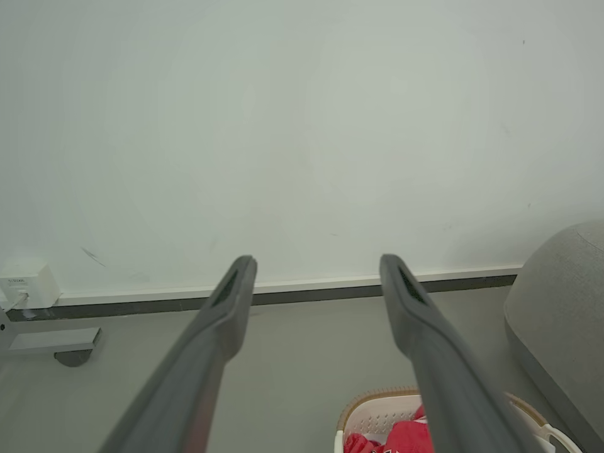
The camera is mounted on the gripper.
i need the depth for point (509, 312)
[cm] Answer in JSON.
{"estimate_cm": 59.8}

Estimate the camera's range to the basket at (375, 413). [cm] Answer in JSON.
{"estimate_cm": 44.4}

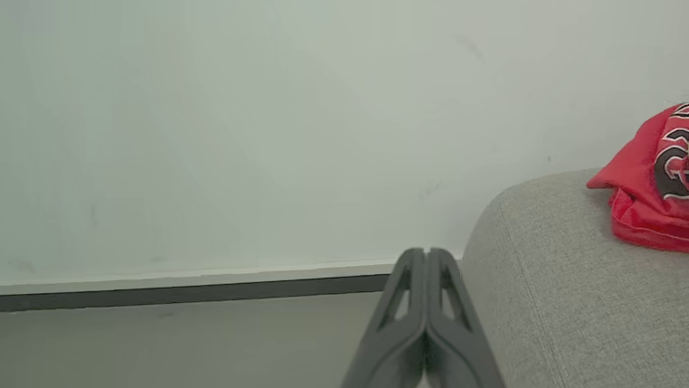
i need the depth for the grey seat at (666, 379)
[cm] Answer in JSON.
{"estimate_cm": 20.4}

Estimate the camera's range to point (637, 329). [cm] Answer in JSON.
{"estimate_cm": 23.6}

